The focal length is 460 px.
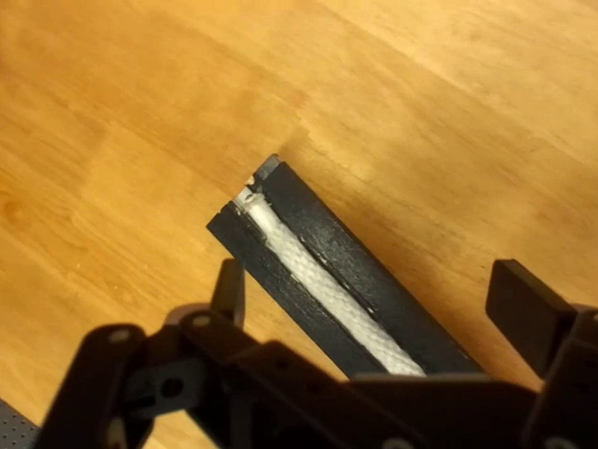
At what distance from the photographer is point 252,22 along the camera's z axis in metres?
0.332

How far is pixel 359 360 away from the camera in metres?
0.301

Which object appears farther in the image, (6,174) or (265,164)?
(6,174)

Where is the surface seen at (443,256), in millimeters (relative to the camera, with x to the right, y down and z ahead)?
(104, 23, 334)

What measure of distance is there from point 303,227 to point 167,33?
0.188m

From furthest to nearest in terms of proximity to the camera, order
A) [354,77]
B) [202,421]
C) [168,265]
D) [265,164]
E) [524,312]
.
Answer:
[168,265], [354,77], [265,164], [524,312], [202,421]

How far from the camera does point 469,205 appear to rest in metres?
0.324

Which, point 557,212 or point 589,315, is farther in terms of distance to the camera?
point 557,212

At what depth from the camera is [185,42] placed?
0.344 metres

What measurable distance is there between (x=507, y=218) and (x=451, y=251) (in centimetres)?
4.3

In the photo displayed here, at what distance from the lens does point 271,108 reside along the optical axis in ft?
1.115

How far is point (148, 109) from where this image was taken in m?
0.359

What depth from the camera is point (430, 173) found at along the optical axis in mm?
325

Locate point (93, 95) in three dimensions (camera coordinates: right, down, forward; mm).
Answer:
(-168, -105, 367)

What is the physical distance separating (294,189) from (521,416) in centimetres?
21.8

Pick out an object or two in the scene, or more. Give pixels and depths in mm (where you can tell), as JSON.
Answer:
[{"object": "bar", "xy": [379, 295], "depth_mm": 291}, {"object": "rope", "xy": [320, 283]}]

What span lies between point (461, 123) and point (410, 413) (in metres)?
0.269

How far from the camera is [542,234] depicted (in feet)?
1.045
